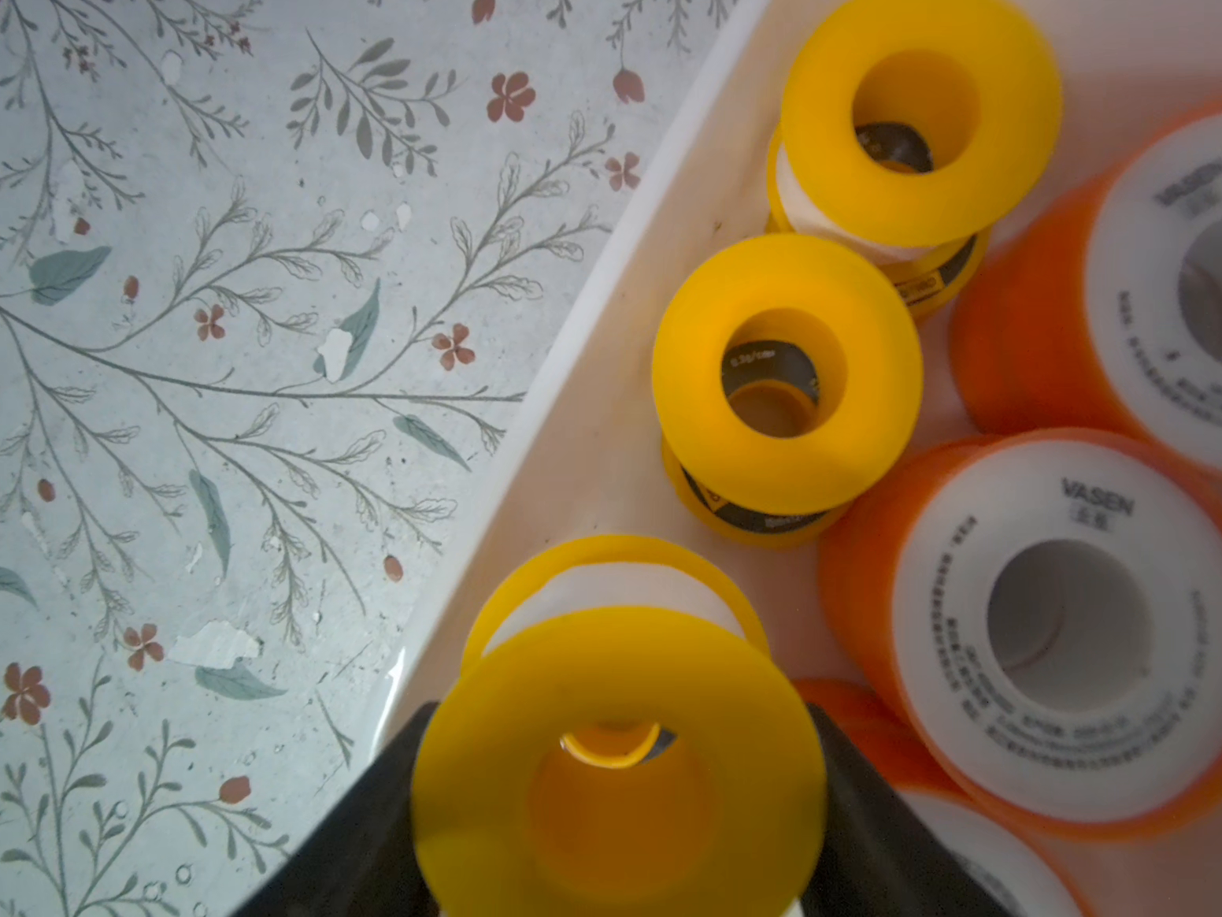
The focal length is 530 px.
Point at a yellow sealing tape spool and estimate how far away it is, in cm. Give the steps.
Position in the image: (790, 321)
Edges: (685, 281), (871, 484)
Size in pixels = sqrt((871 - 685)^2 + (484 - 281)^2) = 275 px
Real size: about 5.8 cm
Distance from the camera = focal length * real size / size in pixels = 530 * 5.8 / 275 = 11.2 cm
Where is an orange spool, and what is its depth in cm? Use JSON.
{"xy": [1046, 596], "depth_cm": 12.1}
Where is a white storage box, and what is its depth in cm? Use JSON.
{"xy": [1162, 38], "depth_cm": 15.4}
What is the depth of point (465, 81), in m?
0.179
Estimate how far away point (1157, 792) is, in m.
0.100
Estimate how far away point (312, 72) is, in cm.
18.5
